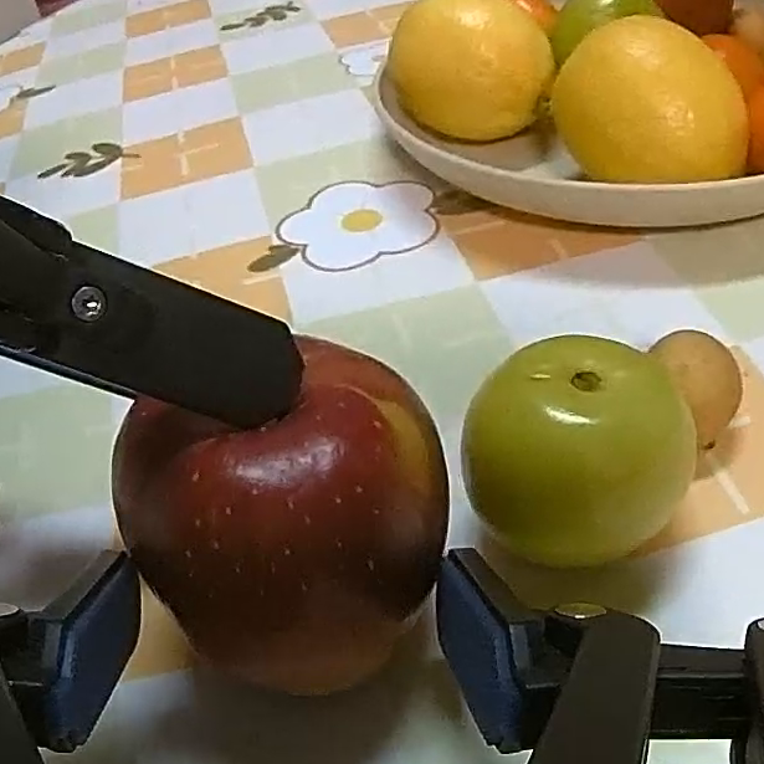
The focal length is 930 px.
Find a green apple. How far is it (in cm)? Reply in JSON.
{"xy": [582, 431], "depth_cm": 16.1}
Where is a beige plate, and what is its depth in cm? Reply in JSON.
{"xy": [519, 178], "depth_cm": 25.6}
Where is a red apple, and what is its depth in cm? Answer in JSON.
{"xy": [292, 537], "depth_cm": 12.5}
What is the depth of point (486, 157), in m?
0.315
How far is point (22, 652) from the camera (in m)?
0.097
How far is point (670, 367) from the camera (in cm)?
19.0
